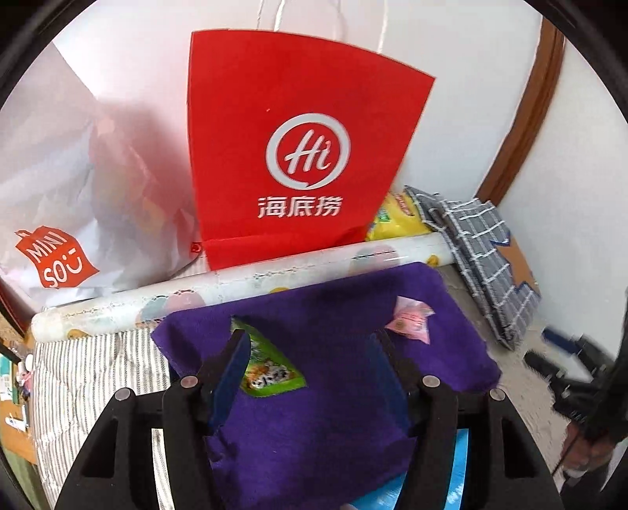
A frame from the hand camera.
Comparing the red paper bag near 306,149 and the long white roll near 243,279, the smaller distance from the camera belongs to the red paper bag.
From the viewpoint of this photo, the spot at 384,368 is 87 millimetres away.
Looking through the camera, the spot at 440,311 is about 281 millimetres away.
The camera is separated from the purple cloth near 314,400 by 206 millimetres.
